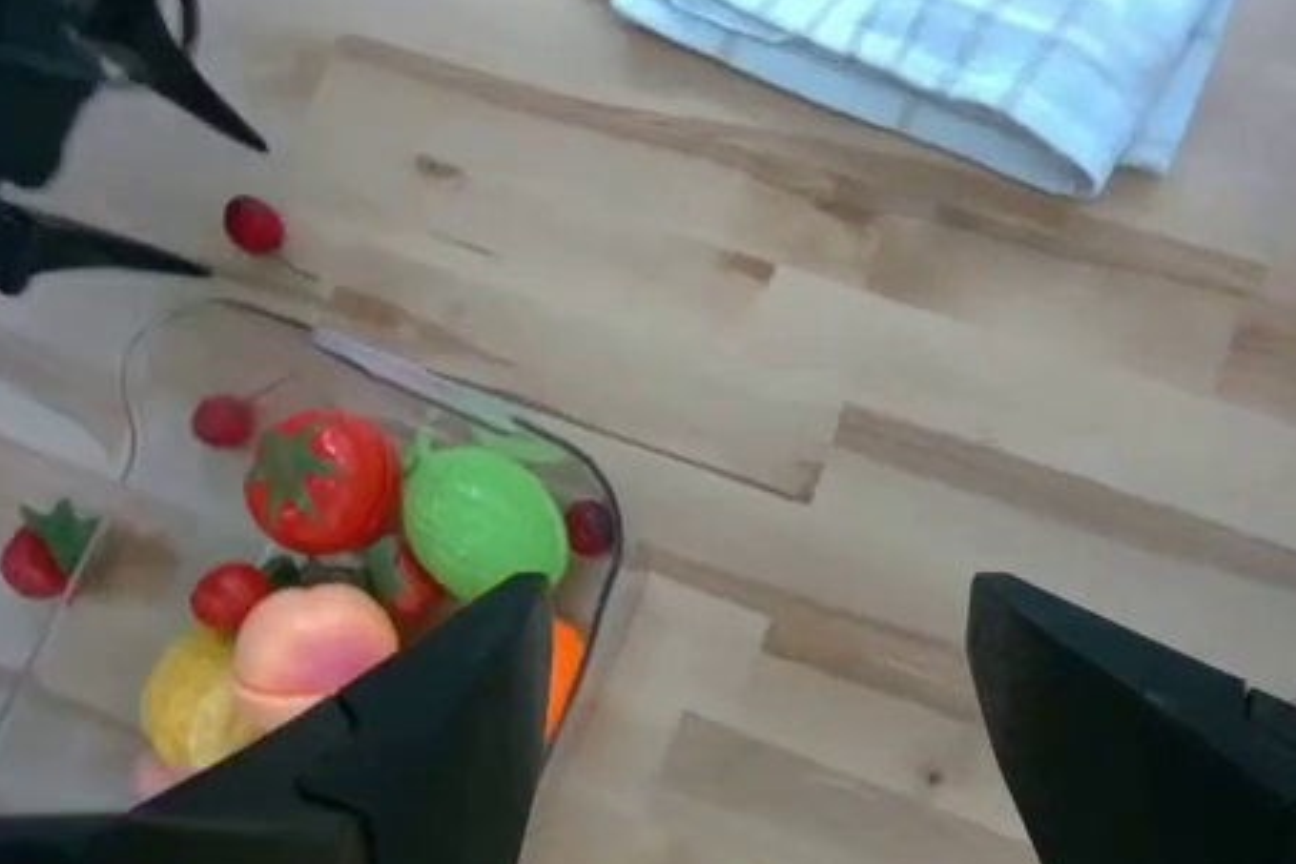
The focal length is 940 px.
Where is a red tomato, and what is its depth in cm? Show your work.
Pixel: (321, 479)
Endpoints: (247, 482), (399, 482)
Size in the image = 399 - 247 = 152 px
True size ≈ 5.2 cm
Depth = focal length * true size / size in the image = 940 * 5.2 / 152 = 32.2 cm
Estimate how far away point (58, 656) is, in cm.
38.3
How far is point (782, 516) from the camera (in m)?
0.36
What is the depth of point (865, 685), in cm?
34.4
